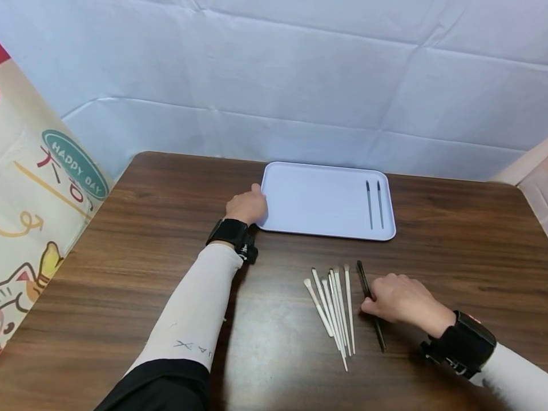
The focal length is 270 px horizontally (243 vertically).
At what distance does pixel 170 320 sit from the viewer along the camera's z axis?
34.6 centimetres

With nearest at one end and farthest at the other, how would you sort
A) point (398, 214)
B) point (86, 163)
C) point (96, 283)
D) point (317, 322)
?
point (317, 322) < point (96, 283) < point (398, 214) < point (86, 163)

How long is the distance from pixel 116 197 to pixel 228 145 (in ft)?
0.95

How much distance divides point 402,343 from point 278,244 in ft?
0.98

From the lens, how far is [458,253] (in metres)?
0.54

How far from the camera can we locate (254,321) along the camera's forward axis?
0.48 m

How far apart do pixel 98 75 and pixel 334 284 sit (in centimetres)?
63.6

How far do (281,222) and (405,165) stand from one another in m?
0.35

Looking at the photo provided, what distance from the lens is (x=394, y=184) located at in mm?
653

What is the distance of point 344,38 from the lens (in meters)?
0.41

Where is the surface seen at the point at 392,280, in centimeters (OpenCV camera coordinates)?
(18.7, 13.2, 41.6)

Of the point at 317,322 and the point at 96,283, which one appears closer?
the point at 317,322

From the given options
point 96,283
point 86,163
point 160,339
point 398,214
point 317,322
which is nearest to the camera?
point 160,339

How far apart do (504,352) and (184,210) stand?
61.5 cm

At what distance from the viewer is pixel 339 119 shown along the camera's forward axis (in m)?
0.57

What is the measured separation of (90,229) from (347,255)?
540 millimetres

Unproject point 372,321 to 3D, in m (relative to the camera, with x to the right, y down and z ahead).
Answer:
(0.174, 0.228, 0.467)

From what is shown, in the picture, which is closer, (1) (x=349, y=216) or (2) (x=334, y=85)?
(2) (x=334, y=85)

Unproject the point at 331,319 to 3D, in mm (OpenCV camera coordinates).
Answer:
(101, 222, 469)

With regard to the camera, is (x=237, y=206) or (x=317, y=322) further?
(x=237, y=206)

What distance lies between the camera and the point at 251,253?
524 millimetres

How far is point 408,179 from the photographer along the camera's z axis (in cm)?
66.7

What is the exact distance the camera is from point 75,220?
635 millimetres
